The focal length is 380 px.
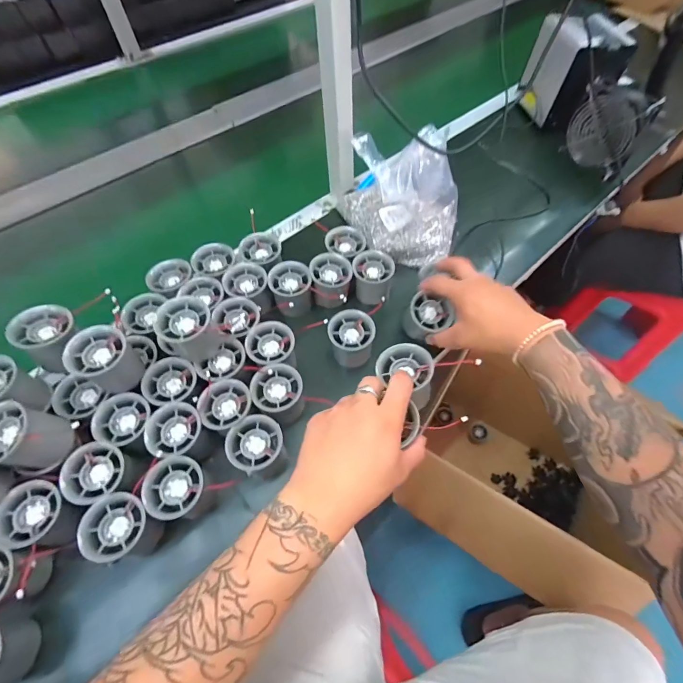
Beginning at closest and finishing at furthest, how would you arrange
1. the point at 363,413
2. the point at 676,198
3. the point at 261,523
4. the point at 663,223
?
the point at 261,523, the point at 363,413, the point at 676,198, the point at 663,223

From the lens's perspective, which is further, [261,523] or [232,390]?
[232,390]

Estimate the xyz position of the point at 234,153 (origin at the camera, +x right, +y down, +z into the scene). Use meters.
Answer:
(-0.336, -0.599, 1.250)

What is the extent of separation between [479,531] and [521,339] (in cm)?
52.4

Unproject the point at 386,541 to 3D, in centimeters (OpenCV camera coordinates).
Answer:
(12.6, 55.4, 102.0)

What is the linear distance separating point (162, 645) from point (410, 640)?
79.4 cm

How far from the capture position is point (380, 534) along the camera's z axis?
1.025 m

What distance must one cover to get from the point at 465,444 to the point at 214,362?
0.918m

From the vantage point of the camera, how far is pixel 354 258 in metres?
0.518

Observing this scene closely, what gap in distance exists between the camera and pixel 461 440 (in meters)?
1.142

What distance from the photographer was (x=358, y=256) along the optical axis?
51.9 centimetres

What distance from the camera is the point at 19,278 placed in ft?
2.885

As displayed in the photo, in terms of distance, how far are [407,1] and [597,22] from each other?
1010 millimetres

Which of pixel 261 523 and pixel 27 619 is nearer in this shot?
pixel 261 523

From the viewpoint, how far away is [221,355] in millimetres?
457

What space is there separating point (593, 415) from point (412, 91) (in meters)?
2.127

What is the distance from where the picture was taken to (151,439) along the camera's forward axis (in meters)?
0.401

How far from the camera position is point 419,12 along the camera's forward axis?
1443 mm

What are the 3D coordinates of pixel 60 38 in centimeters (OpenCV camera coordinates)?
(-62.0, -67.2, 90.3)

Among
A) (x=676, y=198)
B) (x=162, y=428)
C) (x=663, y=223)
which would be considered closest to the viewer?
(x=162, y=428)

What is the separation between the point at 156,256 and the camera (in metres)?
1.183

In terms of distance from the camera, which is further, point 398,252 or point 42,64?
point 42,64

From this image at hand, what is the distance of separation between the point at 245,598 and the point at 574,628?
52.8 cm
